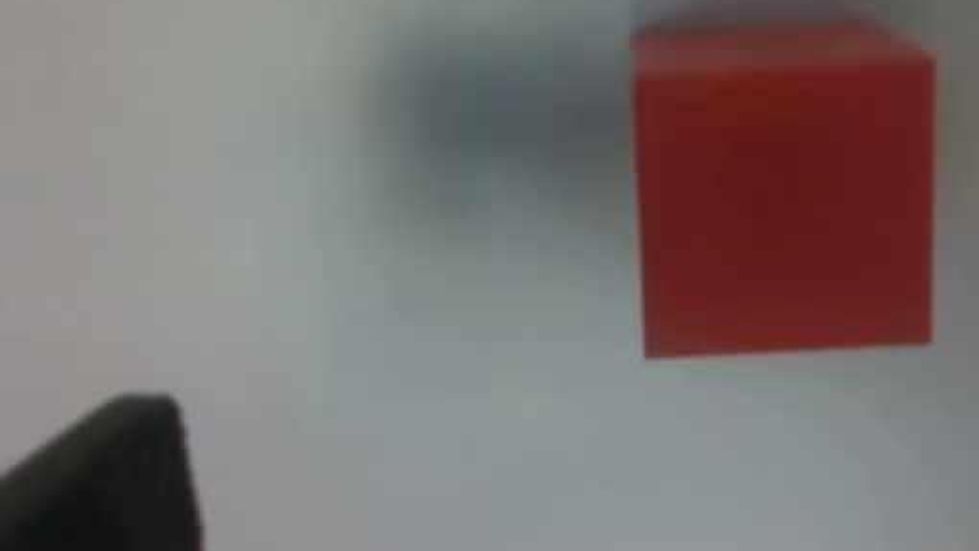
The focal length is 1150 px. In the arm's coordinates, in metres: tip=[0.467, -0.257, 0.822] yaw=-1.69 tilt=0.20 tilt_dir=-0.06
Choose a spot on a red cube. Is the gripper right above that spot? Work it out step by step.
Red cube: at (782, 133)
Going straight down, the gripper lands at: (646, 306)
Offset right in the picture ≈ 0.019 m
Offset up in the picture ≈ 0.024 m
Picture right, in the arm's axes = (cos(yaw), sin(yaw)) = (cos(-1.69), sin(-1.69)) = (-0.119, -0.993)
Picture up, in the arm's axes = (-sin(yaw), cos(yaw)) = (0.993, -0.119)
Move = offset right * picture right + offset up * picture up = 0.019 * (-0.119, -0.993) + 0.024 * (0.993, -0.119) = (0.022, -0.022) m
New position = tip + move = (0.467, -0.257) + (0.022, -0.022) = (0.489, -0.279) m
Length of the move = sqrt(0.022^2 + (-0.022)^2) = 0.031 m
Lined up (within 0.02 m)? 0.031 >= 0.02, so no
